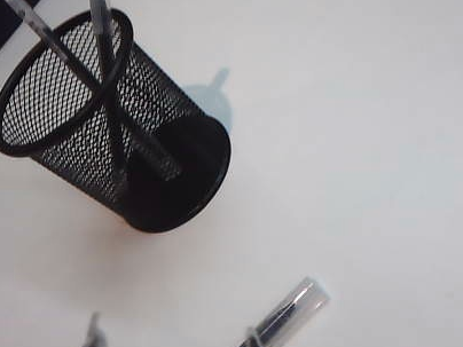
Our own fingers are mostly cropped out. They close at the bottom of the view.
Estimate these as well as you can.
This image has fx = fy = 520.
With the gripper as reference, the container @ (107, 127) sits to the left.
Counting only the direction the gripper points, the pen @ (275, 332) is ahead of the jaw tips by 89 mm.
From the hand's current position, the pen @ (275, 332) is to the right.
